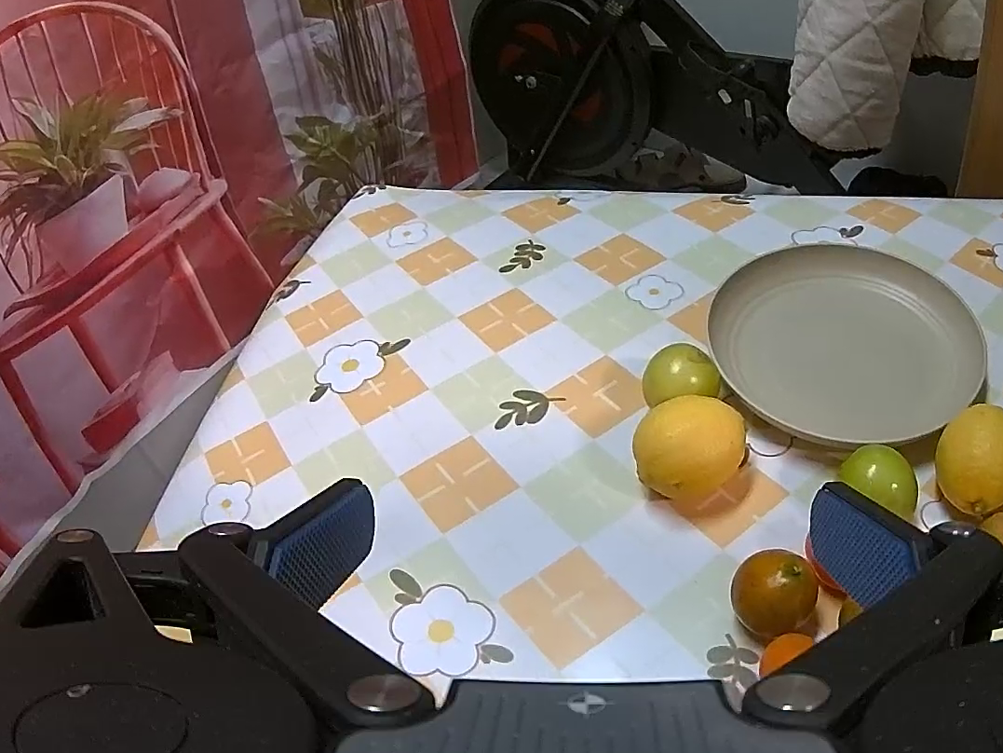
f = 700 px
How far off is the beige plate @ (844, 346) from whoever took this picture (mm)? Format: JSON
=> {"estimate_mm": 468}
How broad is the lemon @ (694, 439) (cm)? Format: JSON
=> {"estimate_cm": 6}
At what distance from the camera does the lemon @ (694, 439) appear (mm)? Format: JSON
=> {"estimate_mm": 368}
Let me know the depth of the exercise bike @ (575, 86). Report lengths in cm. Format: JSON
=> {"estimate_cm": 138}
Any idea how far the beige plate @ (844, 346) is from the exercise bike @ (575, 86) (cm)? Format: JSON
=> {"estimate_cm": 107}
